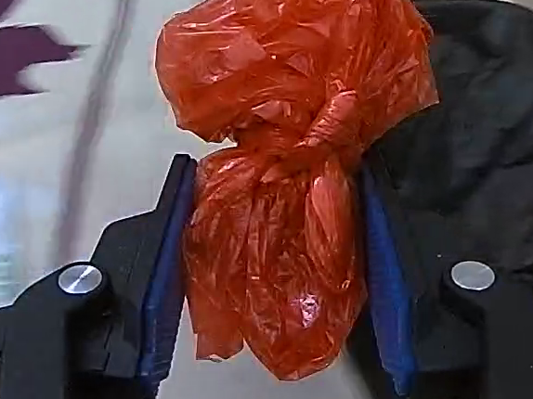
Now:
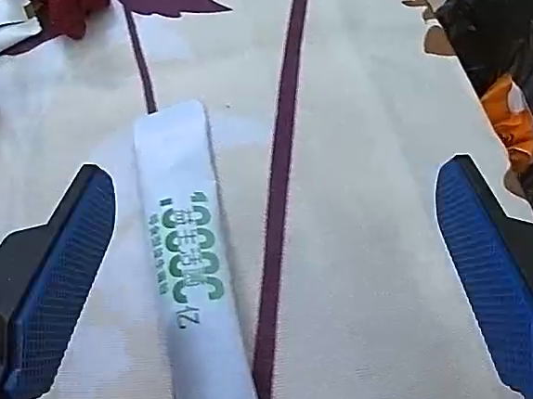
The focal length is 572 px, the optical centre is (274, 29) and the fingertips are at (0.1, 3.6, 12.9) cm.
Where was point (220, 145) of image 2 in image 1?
[25, 213]
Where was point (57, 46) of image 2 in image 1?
out of view
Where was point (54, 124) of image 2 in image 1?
out of view
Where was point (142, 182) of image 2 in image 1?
out of view
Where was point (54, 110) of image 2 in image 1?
out of view
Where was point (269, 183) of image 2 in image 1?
[53, 249]
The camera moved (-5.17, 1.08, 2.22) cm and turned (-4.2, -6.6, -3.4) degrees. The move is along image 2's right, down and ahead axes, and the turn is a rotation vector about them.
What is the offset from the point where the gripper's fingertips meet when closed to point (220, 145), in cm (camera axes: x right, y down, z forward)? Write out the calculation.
Same point in image 1: (25, 213)
Lens distortion: too large to triangulate
Depth ~ 16.2 cm
Right of the camera = (x - centre x) * depth / focal length = (220 - 274) * 16.2 / 572 = -1.5 cm
Down from the camera = (y - centre y) * depth / focal length = (145 - 29) * 16.2 / 572 = 3.3 cm
Offset = (right, down, depth) - fingertips = (-1.5, 3.3, 16.2) - (0.1, 3.6, 12.9) = (-1.6, -0.3, 3.3) cm
Between the fingers? no
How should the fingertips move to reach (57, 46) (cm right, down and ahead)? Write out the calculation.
Same point in image 1: out of view, so can't triangulate
Depth ~ 19.7 cm
Right of the camera ~ -7.9 cm
Down from the camera ~ 0.6 cm
Offset = (right, down, depth) - fingertips = (-7.9, 0.6, 19.7) - (0.1, 3.6, 12.9) = (-8.0, -3.0, 6.8) cm
Between the fingers? no
